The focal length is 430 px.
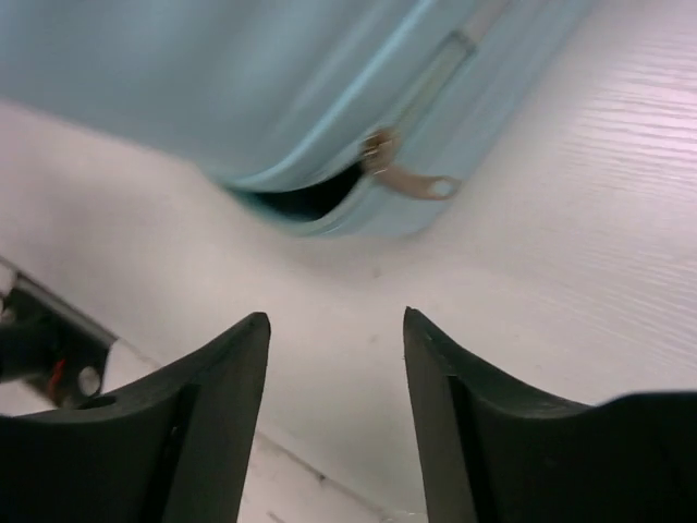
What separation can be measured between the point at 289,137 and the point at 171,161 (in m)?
0.294

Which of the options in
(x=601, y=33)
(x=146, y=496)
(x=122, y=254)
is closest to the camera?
(x=146, y=496)

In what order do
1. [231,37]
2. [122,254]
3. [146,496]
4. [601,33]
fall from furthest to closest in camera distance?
[122,254], [601,33], [231,37], [146,496]

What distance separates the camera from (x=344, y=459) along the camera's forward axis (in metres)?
0.311

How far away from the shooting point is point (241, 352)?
0.113m

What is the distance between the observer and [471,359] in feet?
0.322

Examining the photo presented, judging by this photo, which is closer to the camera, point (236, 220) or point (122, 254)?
point (236, 220)

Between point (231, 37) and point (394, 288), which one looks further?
point (394, 288)

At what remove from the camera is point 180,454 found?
7.4 cm

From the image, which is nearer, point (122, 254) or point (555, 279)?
point (555, 279)

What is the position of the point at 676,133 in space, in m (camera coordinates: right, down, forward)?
(0.166, -0.067, 0.216)

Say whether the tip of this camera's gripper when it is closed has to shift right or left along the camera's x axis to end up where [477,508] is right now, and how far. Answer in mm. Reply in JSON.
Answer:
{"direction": "right", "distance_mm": 26}

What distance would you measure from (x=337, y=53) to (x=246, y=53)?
28 millimetres

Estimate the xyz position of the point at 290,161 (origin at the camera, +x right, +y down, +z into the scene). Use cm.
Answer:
(-2.1, -3.5, 14.7)

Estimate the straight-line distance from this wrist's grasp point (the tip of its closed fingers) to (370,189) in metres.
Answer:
0.050

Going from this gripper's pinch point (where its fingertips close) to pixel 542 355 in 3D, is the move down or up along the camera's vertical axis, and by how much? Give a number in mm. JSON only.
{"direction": "down", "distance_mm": 34}

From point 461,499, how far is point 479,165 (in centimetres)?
22.1

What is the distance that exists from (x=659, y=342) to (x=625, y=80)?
5.49 inches

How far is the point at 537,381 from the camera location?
0.819 ft

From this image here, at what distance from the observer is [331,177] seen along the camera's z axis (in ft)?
0.527

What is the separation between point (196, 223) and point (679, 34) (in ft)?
1.150

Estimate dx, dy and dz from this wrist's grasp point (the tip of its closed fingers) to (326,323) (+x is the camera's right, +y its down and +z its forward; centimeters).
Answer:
(-1.3, 2.4, 16.7)

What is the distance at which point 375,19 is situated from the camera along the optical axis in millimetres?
125

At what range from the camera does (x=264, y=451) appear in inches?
13.58

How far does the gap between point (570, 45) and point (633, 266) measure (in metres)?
0.127

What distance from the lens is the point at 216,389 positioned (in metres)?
0.093

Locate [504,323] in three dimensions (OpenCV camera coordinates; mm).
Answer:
(92, 35, 257)
